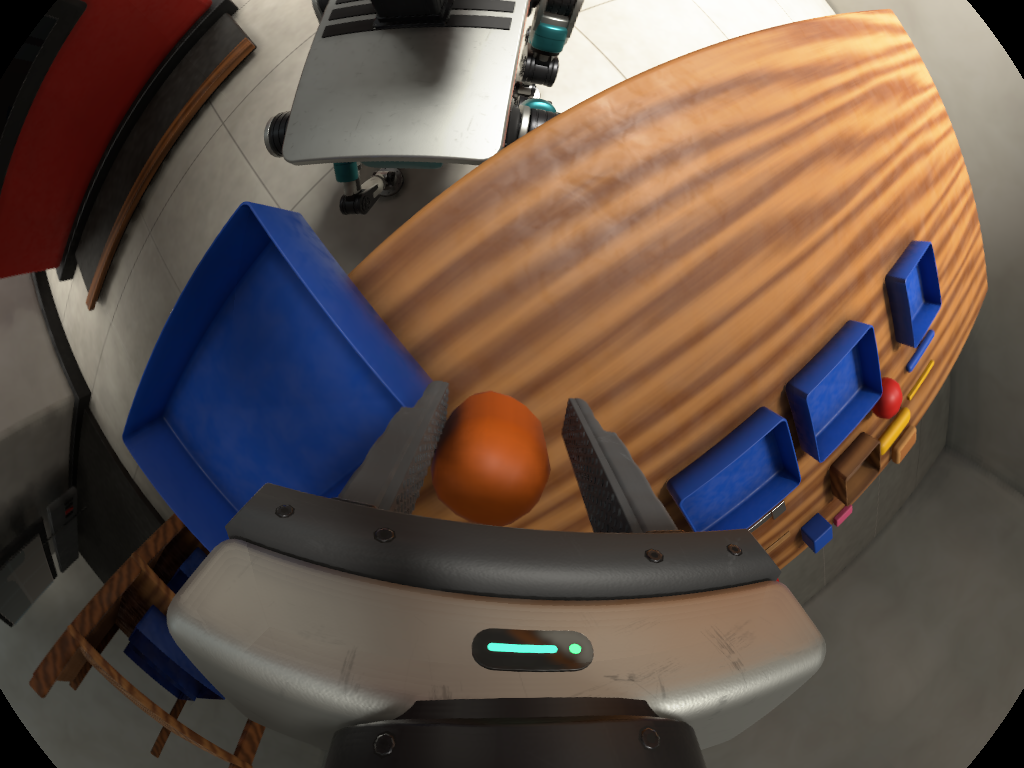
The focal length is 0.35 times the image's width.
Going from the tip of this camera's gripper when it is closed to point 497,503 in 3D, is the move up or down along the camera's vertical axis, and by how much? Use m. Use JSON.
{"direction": "down", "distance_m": 0.040}

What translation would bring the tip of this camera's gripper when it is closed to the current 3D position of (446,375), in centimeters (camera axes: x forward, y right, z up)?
(17.6, -6.8, 2.4)

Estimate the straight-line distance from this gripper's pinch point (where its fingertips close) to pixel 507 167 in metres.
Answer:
0.26

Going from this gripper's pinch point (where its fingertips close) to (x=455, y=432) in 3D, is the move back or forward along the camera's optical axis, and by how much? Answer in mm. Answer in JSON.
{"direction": "back", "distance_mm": 38}

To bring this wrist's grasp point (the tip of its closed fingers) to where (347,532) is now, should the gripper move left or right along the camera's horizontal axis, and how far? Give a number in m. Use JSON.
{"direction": "left", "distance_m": 0.031}

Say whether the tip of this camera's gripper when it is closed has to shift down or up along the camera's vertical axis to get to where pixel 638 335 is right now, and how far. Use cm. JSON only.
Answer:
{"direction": "up", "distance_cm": 6.8}

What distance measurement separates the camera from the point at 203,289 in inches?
10.86

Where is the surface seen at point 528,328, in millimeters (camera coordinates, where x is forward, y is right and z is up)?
(371, 17, 58)

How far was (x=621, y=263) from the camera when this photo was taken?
0.35 m

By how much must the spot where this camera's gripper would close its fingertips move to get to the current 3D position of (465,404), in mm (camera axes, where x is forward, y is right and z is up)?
(-12, -22, 3)

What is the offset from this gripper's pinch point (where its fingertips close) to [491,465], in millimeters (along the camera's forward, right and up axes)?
(-51, -6, -22)

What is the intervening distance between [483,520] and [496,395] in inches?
2.76

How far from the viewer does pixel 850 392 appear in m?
0.41

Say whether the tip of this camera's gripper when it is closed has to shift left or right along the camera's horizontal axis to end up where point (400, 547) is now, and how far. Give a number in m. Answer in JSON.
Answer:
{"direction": "left", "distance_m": 0.019}

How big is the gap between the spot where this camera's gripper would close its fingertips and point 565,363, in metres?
0.19

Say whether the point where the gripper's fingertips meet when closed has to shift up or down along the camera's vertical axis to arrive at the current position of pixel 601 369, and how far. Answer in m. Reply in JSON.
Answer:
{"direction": "up", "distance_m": 0.031}

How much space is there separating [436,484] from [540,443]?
2.18 inches

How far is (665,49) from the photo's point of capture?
80.2cm

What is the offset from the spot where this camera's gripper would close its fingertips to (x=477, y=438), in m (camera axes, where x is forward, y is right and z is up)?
(-0.047, -0.012, -0.010)

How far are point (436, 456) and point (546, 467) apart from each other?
5.5cm
